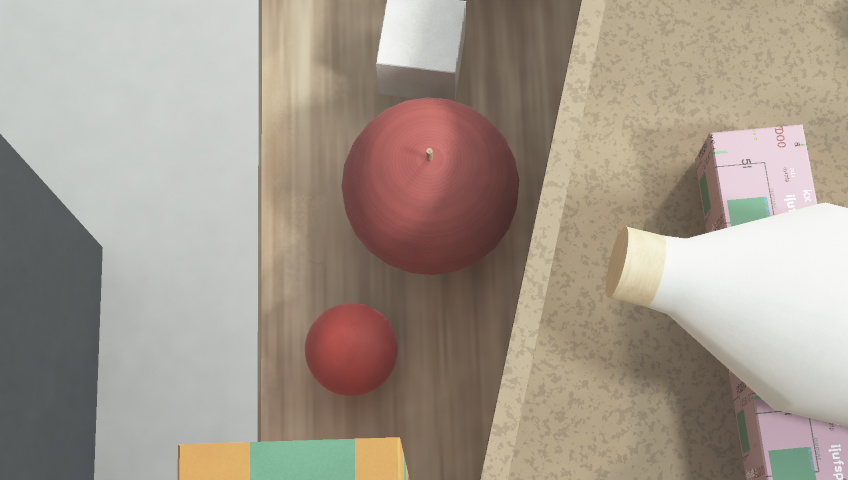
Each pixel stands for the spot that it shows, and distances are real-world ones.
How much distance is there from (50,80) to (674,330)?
1222mm

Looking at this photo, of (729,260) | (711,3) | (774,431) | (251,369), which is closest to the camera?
(729,260)

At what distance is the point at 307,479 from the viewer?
416 mm

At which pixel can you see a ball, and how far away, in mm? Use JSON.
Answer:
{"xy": [351, 349], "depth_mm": 582}

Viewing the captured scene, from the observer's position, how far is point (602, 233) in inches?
25.06

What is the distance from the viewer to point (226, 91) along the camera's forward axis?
65.13 inches

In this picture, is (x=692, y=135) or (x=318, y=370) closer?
(x=318, y=370)

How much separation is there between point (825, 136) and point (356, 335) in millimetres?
256

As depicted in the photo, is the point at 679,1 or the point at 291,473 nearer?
the point at 291,473

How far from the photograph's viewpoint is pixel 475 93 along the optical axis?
26.03 inches

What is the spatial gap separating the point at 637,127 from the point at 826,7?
11.9cm

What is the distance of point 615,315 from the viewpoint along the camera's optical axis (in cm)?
62.5

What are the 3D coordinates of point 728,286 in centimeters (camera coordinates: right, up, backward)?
(12.0, -1.8, -51.5)

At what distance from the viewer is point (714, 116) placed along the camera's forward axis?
65.3cm

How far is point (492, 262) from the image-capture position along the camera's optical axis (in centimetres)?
63.6

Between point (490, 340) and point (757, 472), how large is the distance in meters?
0.136

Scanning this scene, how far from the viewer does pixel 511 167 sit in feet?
1.941

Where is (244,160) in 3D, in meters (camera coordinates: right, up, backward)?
(-0.223, 0.099, -1.628)
